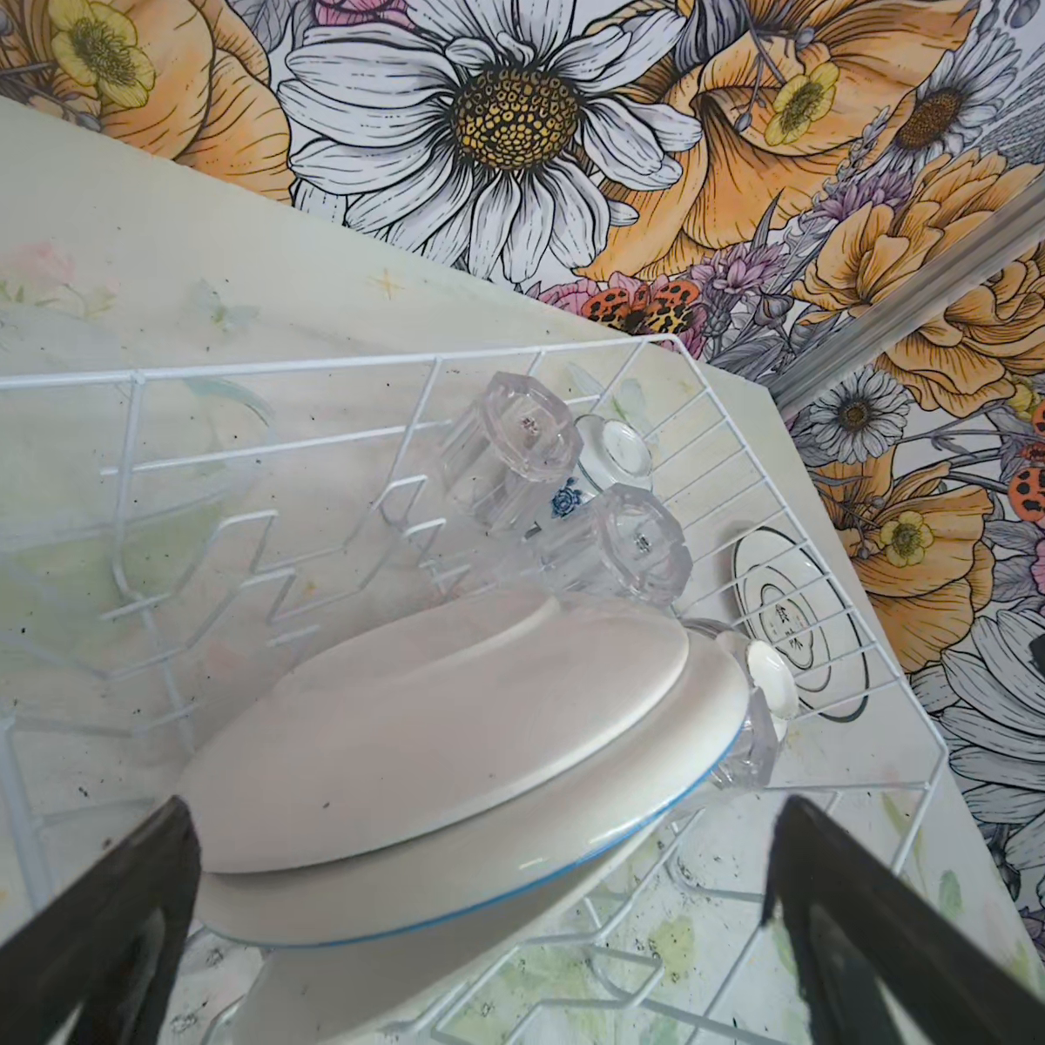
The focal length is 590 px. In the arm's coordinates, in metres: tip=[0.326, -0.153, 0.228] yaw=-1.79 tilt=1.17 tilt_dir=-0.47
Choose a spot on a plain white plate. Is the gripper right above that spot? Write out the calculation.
Plain white plate: at (426, 879)
Where the gripper would land: (357, 881)
Error right in the picture ≈ 0.012 m
Error up in the picture ≈ 0.000 m
Picture right, in the arm's axes = (cos(yaw), sin(yaw)) = (cos(-1.79), sin(-1.79)) = (-0.217, -0.976)
Picture up, in the arm's axes = (-sin(yaw), cos(yaw)) = (0.976, -0.217)
Move = error right * picture right + error up * picture up = 0.012 * (-0.217, -0.976) + 0.000 * (0.976, -0.217) = (-0.003, -0.012) m
New position = tip + move = (0.326, -0.153) + (-0.003, -0.012) = (0.323, -0.165) m
Distance to move = sqrt((-0.003)^2 + (-0.012)^2) = 0.012 m
Lined up (within 0.02 m)? 0.012 < 0.02, so yes
